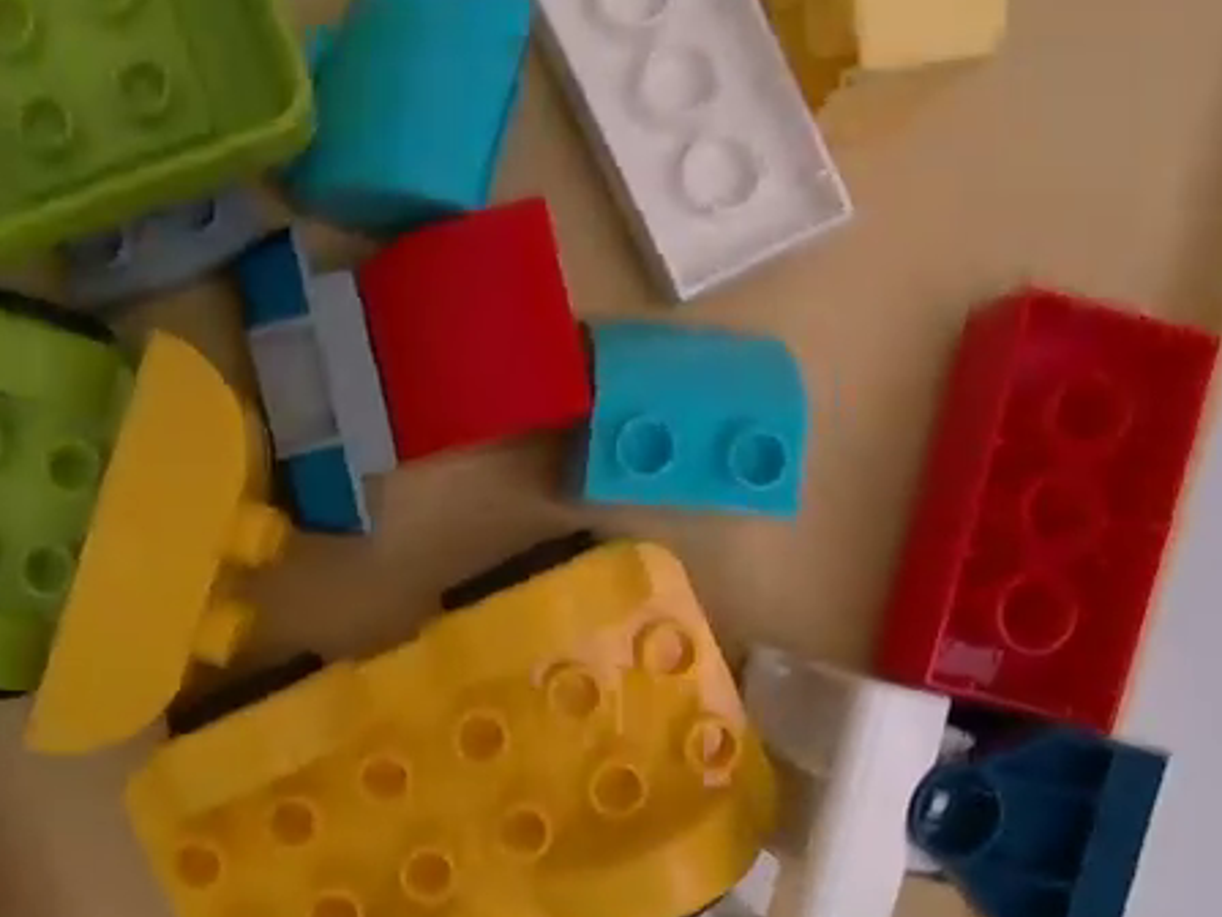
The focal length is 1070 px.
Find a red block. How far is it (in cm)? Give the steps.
Location: (1076, 399)
Opposite edges: (992, 703), (1100, 305)
Size in pixels = sqrt((1100 - 992)^2 + (703 - 305)^2) = 412 px
Actual size ≈ 6.4 cm
Depth = focal length * actual size / size in pixels = 1070 * 6.4 / 412 = 16.6 cm
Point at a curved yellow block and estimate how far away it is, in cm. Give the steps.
Location: (184, 519)
Opposite edges: (123, 739), (231, 392)
Size in pixels = sqrt((231 - 123)^2 + (739 - 392)^2) = 363 px
Actual size ≈ 5.3 cm
Depth = focal length * actual size / size in pixels = 1070 * 5.3 / 363 = 15.6 cm
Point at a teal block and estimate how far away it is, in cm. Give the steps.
Location: (699, 410)
Opposite edges: (592, 409), (807, 427)
Size in pixels = sqrt((807 - 592)^2 + (427 - 409)^2) = 216 px
Actual size ≈ 3.2 cm
Depth = focal length * actual size / size in pixels = 1070 * 3.2 / 216 = 15.9 cm
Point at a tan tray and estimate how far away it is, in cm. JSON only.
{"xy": [1092, 165], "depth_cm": 18.4}
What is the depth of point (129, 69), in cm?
16.0
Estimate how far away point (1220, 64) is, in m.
0.183
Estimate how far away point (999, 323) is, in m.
0.170
